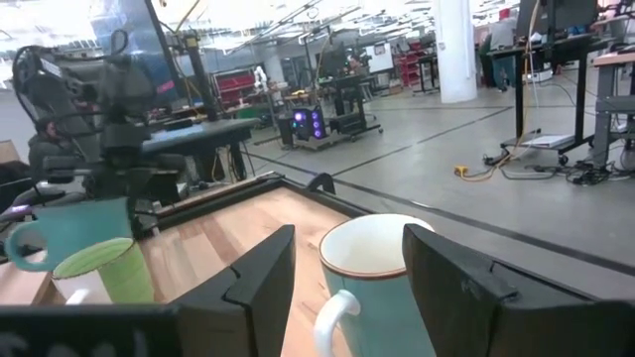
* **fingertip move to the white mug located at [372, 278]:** right by 2.5 cm, down by 8.1 cm, forward by 8.2 cm
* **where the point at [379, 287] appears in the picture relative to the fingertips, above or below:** below
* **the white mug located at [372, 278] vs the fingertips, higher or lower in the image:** lower
